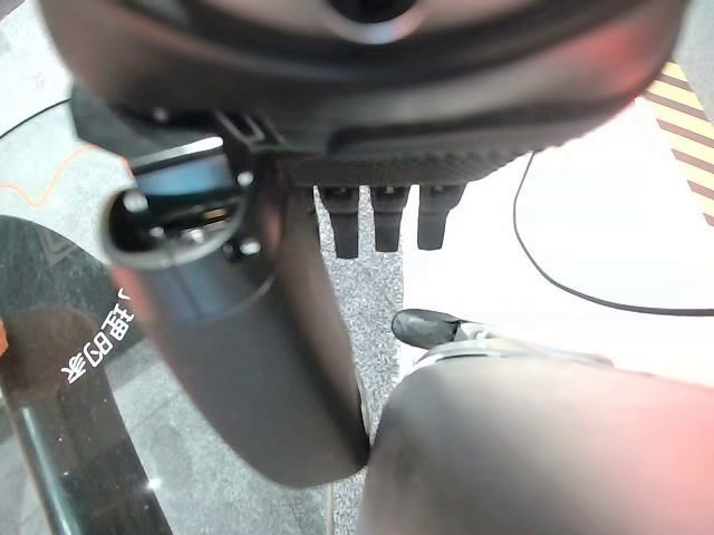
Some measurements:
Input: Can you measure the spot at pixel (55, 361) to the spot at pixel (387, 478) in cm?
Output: 30.2
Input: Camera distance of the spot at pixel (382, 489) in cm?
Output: 7.7
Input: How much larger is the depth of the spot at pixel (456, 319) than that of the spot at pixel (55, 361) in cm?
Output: 30.3
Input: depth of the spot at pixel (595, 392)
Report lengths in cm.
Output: 7.4
